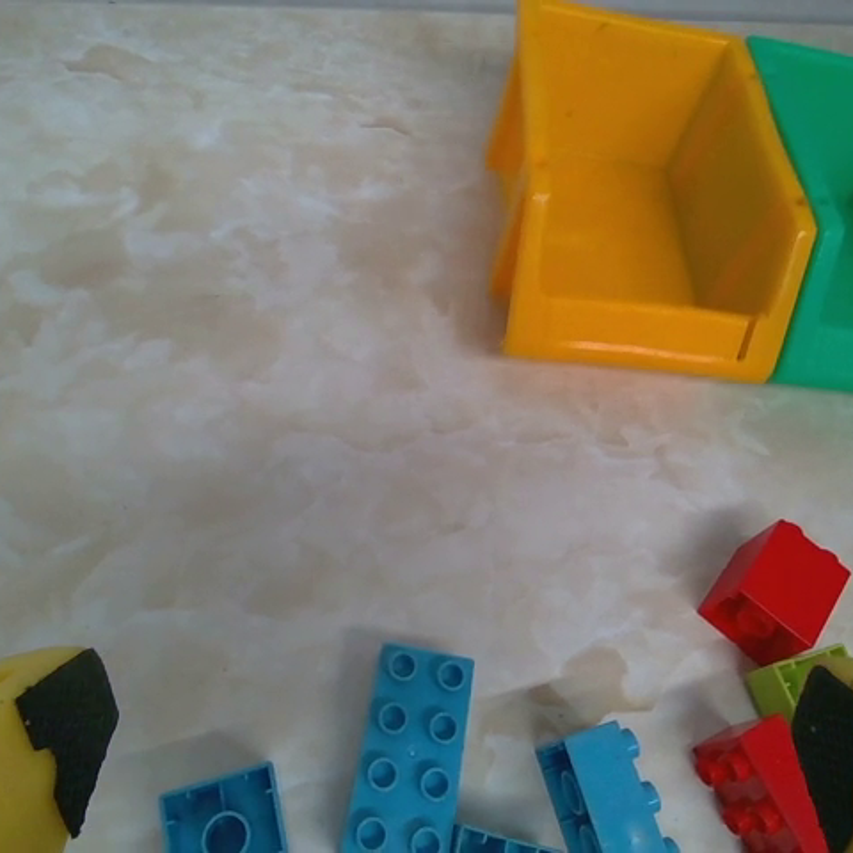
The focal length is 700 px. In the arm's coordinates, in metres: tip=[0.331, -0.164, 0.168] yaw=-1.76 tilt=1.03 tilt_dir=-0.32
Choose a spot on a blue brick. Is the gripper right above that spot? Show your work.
Blue brick: at (230, 813)
Where the gripper would land: (354, 788)
Offset right in the picture ≈ -0.035 m
Offset up in the picture ≈ -0.008 m
Picture right, in the arm's axes = (cos(yaw), sin(yaw)) = (cos(-1.76), sin(-1.76)) = (-0.188, -0.982)
Picture up, in the arm's axes = (-sin(yaw), cos(yaw)) = (0.982, -0.188)
Move = offset right · picture right + offset up · picture up = -0.035 · (-0.188, -0.982) + (-0.008) · (0.982, -0.188) = (-0.001, 0.036) m
New position = tip + move = (0.331, -0.164) + (-0.001, 0.036) = (0.330, -0.128) m
Length of the move = √((-0.001)² + 0.036²) = 0.036 m
Lined up (within 0.02 m)? 0.036 ≥ 0.02, so no
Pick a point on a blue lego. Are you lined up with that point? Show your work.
Blue lego: at (407, 781)
Where the gripper would land: (354, 788)
Offset right in the picture ≈ 0.016 m
Offset up in the picture ≈ 0.002 m
Picture right, in the arm's axes = (cos(yaw), sin(yaw)) = (cos(-1.76), sin(-1.76)) = (-0.188, -0.982)
Picture up, in the arm's axes = (-sin(yaw), cos(yaw)) = (0.982, -0.188)
Move = offset right · picture right + offset up · picture up = 0.016 · (-0.188, -0.982) + 0.002 · (0.982, -0.188) = (-0.001, -0.016) m
New position = tip + move = (0.331, -0.164) + (-0.001, -0.016) = (0.330, -0.180) m
Length of the move = √((-0.001)² + (-0.016)²) = 0.016 m
Lined up (within 0.02 m)? 0.016 < 0.02, so yes
